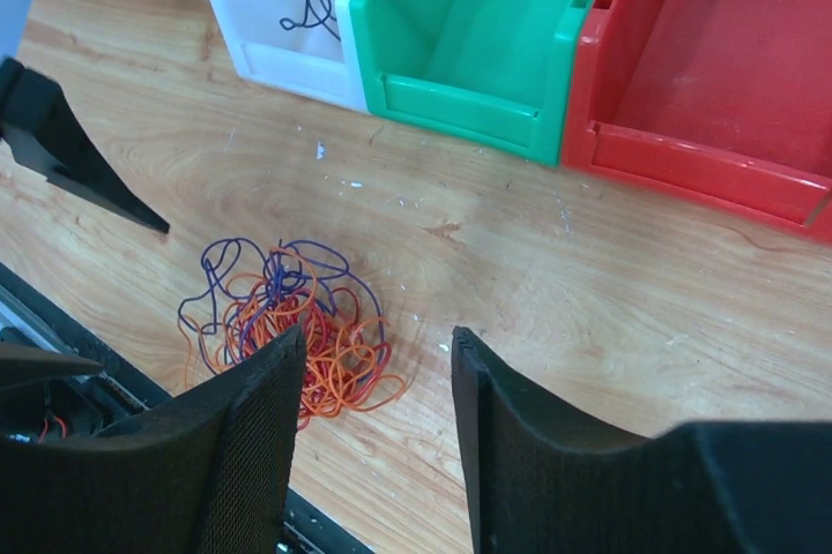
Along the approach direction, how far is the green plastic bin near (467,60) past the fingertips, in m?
About 0.219 m
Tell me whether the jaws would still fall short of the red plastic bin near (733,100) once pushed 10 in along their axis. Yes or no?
No
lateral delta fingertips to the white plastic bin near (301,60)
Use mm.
58 mm left
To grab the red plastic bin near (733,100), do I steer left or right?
Right
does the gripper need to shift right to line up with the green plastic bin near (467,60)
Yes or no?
Yes
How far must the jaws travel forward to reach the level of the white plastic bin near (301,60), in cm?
About 22.5 cm
